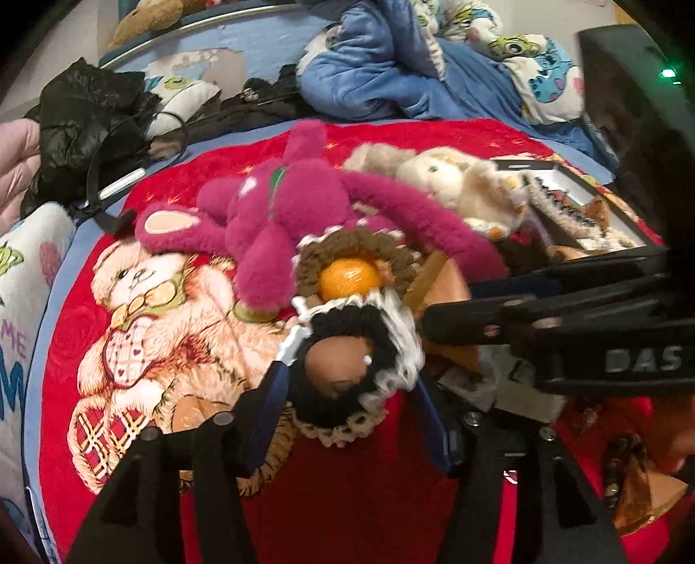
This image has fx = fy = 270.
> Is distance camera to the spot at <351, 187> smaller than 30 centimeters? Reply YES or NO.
YES
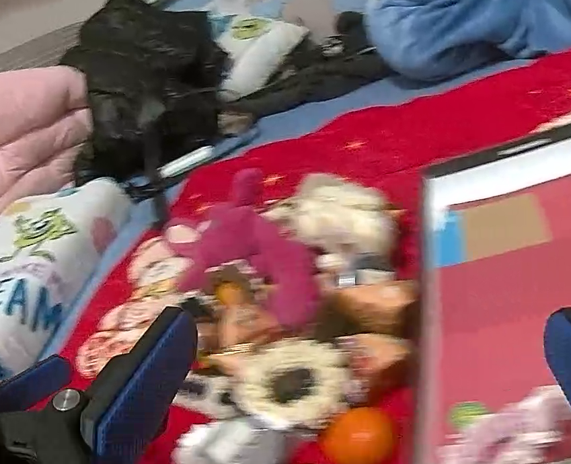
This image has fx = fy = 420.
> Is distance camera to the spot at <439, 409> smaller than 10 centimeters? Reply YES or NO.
NO
